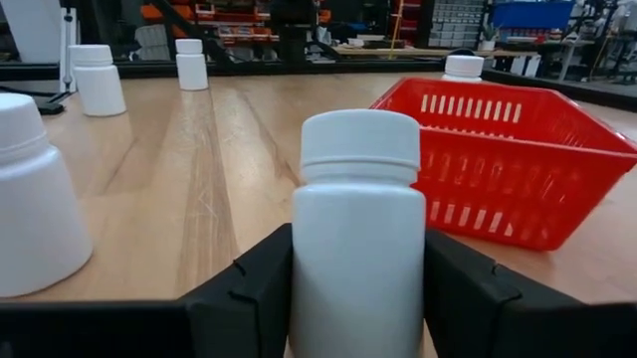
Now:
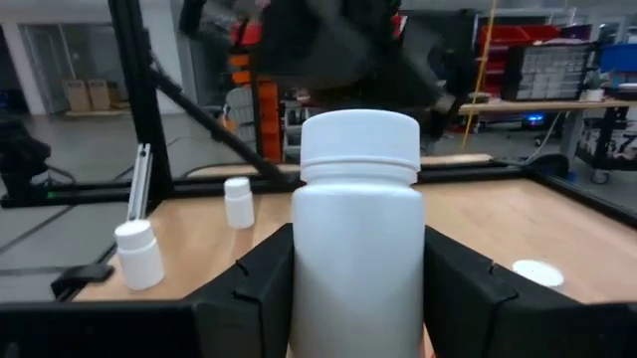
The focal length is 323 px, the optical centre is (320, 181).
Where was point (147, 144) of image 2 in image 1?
[73, 9]
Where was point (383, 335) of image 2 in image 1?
moved
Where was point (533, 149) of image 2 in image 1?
hidden
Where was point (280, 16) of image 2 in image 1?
moved
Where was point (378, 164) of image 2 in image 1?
moved
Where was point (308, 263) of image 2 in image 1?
moved
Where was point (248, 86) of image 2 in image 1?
[160, 24]
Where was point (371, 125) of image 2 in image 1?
moved
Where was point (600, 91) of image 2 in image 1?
[493, 43]
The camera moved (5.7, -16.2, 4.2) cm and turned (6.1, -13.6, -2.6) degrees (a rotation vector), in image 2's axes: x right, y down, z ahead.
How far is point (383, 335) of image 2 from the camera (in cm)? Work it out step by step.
Match in image 1: it moved, so can't triangulate
Depth by eye: about 7.8 cm
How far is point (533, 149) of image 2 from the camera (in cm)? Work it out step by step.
Match in image 1: hidden, so can't triangulate
Depth by eye: about 353.4 cm
